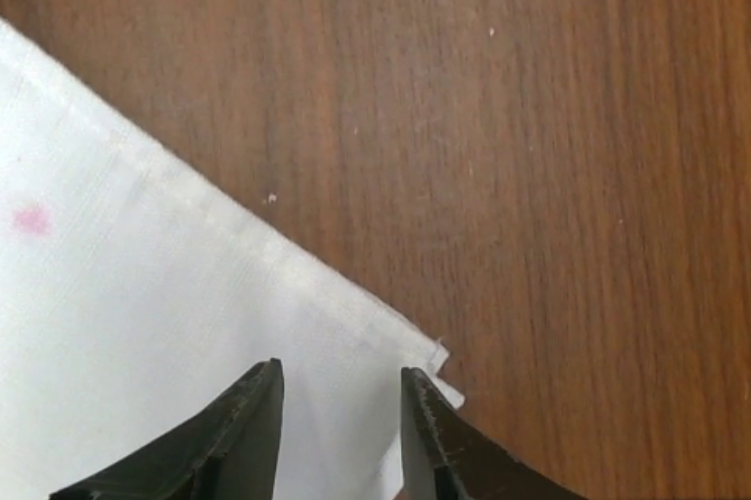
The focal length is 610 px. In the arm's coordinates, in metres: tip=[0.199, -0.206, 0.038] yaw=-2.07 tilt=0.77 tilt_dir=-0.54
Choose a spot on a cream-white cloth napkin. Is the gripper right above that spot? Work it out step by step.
Cream-white cloth napkin: at (67, 291)
Spot straight below the gripper: (339, 359)
Error right in the picture ≈ -0.075 m
Error up in the picture ≈ 0.020 m
Picture right, in the arm's axes = (cos(yaw), sin(yaw)) = (cos(-2.07), sin(-2.07)) = (-0.479, -0.878)
Picture up, in the arm's axes = (-sin(yaw), cos(yaw)) = (0.878, -0.479)
Move = error right × picture right + error up × picture up = -0.075 × (-0.479, -0.878) + 0.020 × (0.878, -0.479) = (0.053, 0.056) m
Target = tip + move = (0.199, -0.206) + (0.053, 0.056) = (0.252, -0.150) m
Distance to move = √(0.053² + 0.056²) = 0.077 m
Lined up (within 0.02 m)? 0.077 ≥ 0.02, so no
